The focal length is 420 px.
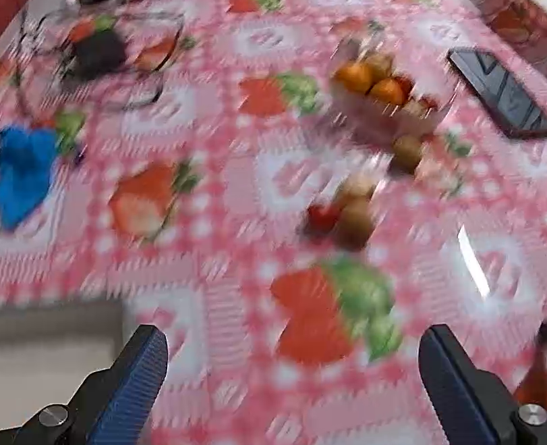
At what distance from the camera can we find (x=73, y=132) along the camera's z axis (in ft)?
1.313

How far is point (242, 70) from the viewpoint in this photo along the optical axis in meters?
0.447

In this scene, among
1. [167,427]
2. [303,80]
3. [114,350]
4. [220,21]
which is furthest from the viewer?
[220,21]

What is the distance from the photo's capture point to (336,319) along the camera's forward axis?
27.1 centimetres

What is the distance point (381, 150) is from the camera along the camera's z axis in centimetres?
36.4

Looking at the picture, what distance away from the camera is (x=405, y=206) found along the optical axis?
12.77 inches

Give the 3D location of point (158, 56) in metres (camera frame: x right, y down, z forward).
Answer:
(-0.147, -0.209, 0.481)

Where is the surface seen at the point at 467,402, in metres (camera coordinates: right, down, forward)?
(0.041, 0.039, 0.076)

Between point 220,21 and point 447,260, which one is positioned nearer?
point 447,260

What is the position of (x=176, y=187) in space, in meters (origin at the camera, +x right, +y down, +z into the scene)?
(-0.083, -0.030, 0.346)

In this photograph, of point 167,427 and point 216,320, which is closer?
point 167,427

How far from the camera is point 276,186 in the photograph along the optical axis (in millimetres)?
342

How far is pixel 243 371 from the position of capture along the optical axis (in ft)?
0.827

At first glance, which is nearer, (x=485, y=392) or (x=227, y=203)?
(x=485, y=392)

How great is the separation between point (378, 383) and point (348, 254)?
0.098 meters

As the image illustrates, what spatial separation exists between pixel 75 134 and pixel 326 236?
284mm

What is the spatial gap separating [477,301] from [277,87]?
291 millimetres

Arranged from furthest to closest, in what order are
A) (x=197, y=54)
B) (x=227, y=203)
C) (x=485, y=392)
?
(x=197, y=54)
(x=227, y=203)
(x=485, y=392)

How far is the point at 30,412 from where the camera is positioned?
229mm

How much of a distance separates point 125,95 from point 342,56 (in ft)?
0.793

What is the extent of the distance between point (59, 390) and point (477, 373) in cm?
26.3

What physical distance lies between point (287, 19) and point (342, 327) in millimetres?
432

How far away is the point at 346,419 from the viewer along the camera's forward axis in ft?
0.756
